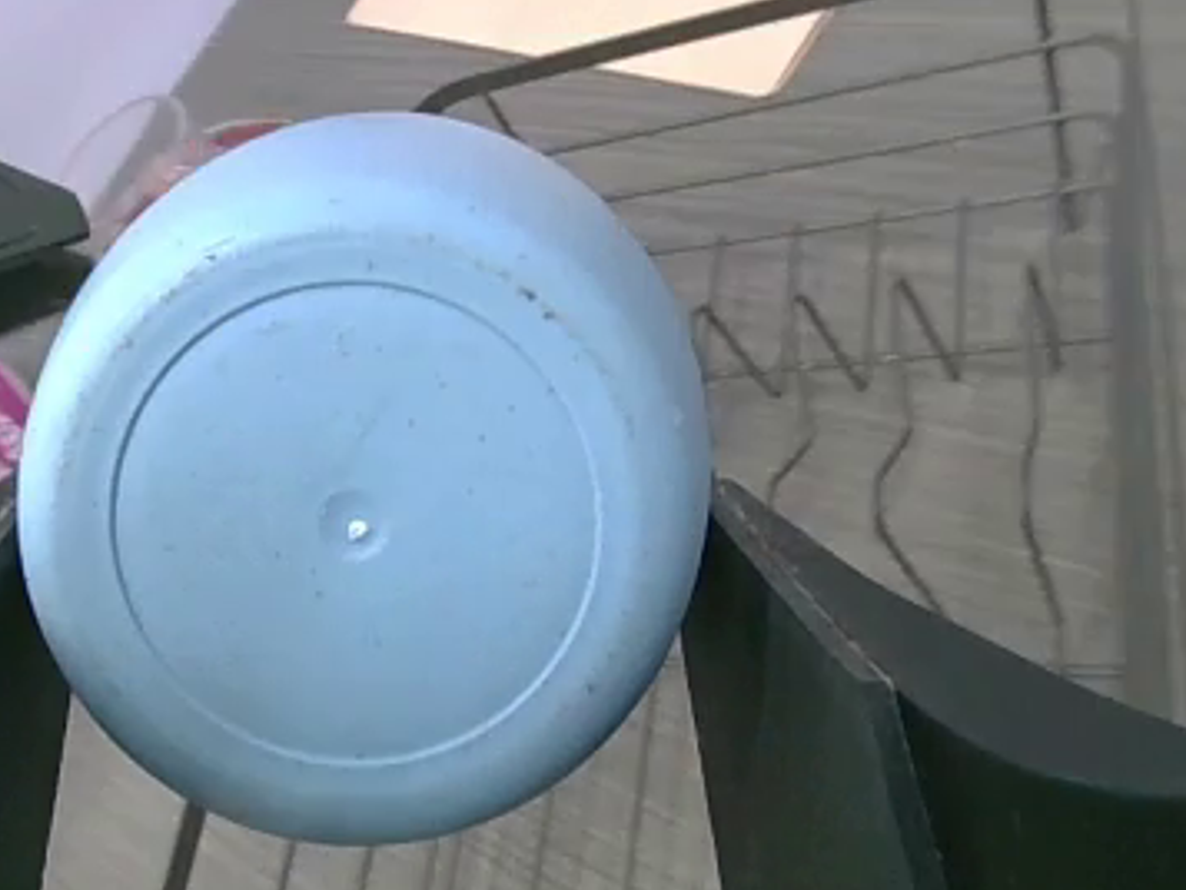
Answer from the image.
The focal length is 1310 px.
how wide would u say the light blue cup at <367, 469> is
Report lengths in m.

About 0.055 metres.

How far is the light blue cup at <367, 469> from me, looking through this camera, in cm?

About 10.3 centimetres.

